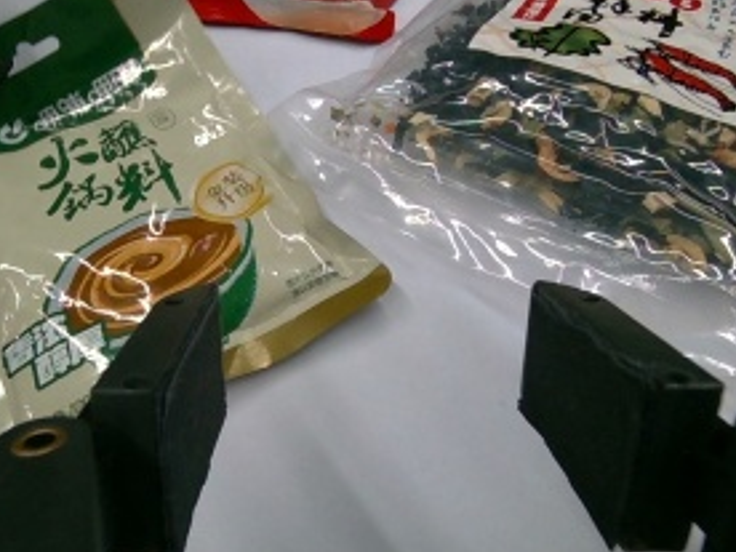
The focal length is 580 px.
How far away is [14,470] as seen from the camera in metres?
0.058

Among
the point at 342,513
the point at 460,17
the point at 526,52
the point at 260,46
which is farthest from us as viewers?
the point at 260,46

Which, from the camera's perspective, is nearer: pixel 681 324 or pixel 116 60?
pixel 681 324

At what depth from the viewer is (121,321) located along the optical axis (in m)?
0.170

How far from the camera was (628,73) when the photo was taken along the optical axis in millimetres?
216

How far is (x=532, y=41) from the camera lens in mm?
228

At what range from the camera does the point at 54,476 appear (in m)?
0.057

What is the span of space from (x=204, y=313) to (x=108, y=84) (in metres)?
0.182

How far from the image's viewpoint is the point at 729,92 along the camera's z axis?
0.700ft

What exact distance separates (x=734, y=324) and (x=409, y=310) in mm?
94

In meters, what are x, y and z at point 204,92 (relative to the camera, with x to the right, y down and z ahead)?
(-0.066, -0.073, 0.227)

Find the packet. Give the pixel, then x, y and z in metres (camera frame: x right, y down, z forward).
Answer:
[121, 214], at (-0.085, -0.021, 0.194)

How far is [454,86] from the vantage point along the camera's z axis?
8.67 inches

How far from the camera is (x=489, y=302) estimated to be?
189 millimetres

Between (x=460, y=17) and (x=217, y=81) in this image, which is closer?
(x=217, y=81)

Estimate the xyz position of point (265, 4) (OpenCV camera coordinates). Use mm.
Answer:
(-49, -129, 273)

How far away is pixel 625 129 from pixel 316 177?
10.7 centimetres

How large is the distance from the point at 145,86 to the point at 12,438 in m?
0.198
